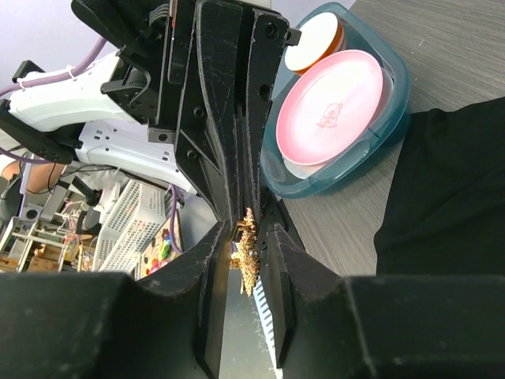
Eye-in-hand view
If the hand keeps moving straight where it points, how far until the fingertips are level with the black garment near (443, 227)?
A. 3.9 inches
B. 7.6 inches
A
